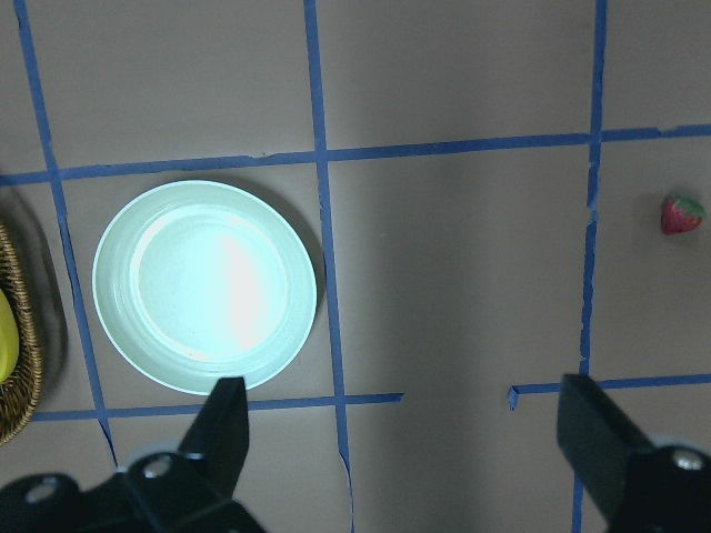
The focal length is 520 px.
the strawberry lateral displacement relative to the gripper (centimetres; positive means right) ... 25
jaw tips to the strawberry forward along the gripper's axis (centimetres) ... 30
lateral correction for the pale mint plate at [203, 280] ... left
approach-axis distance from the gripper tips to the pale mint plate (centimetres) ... 31
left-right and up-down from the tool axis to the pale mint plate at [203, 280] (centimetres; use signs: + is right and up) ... -16, -4
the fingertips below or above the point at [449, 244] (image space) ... below
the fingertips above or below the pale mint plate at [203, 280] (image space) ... below
